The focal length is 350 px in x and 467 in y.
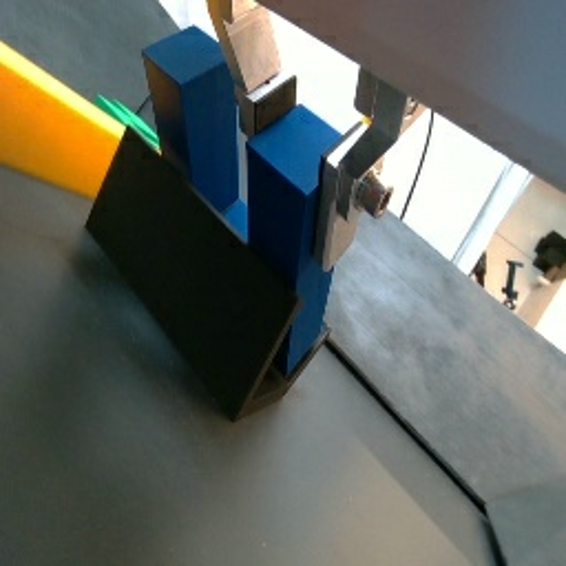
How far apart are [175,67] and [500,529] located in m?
0.314

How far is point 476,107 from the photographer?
63 mm

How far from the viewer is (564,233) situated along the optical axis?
4.278 metres

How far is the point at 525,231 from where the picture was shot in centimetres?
441.9

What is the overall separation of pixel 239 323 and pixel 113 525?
0.078 metres

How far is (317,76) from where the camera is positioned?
28.88 inches

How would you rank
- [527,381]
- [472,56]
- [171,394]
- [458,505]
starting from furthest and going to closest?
[527,381] > [458,505] > [171,394] > [472,56]

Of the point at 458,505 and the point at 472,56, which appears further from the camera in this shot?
the point at 458,505

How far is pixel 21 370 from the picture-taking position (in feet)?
0.311

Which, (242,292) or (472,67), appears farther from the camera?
(242,292)

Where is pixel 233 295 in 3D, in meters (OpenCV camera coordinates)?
(-0.019, 0.003, 0.151)

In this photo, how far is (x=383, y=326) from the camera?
1.259 feet

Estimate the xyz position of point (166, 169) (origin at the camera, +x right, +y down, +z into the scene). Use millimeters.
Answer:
(-53, -43, 169)

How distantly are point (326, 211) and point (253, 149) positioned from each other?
0.105 feet

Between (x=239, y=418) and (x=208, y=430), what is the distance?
22 millimetres

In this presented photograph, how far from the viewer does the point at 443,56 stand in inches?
2.50

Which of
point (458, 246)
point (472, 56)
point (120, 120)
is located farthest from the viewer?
point (458, 246)

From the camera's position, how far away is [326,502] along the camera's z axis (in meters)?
0.148

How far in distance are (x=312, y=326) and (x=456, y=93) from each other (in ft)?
0.419

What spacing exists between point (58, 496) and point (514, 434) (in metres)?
0.394

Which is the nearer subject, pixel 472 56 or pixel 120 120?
pixel 472 56

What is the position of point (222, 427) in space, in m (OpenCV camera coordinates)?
(-0.022, 0.043, 0.139)

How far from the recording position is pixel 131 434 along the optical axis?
0.342ft
